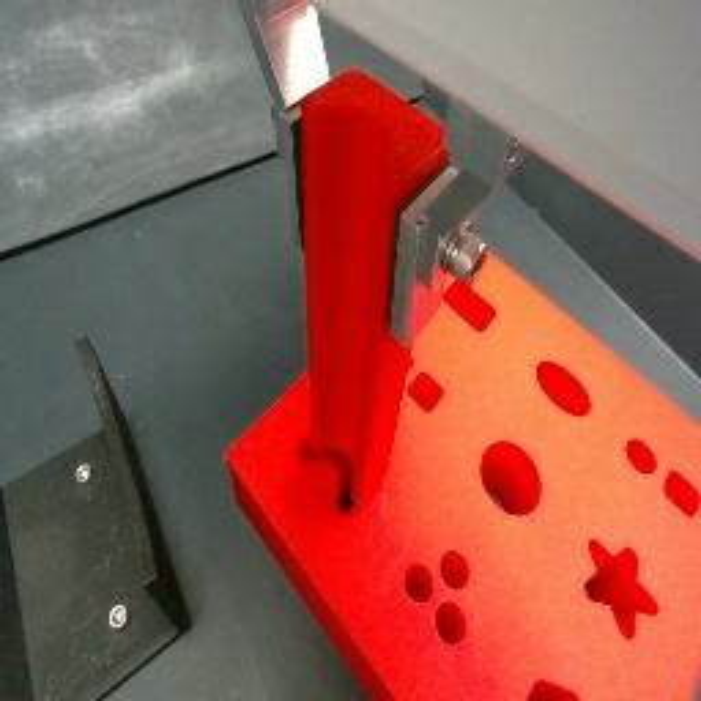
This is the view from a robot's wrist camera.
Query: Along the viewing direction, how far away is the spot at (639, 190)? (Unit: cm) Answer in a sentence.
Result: The spot at (639, 190) has a depth from the camera of 6.1 cm.
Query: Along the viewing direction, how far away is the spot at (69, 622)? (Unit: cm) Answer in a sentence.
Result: The spot at (69, 622) has a depth from the camera of 23.4 cm.
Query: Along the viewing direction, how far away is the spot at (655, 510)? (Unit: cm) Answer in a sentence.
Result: The spot at (655, 510) has a depth from the camera of 24.4 cm.
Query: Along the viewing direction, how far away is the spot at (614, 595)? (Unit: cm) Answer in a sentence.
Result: The spot at (614, 595) has a depth from the camera of 24.3 cm.
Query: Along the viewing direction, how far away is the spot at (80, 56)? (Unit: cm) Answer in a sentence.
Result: The spot at (80, 56) has a depth from the camera of 37.3 cm.
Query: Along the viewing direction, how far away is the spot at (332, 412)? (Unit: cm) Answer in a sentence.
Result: The spot at (332, 412) has a depth from the camera of 20.4 cm.
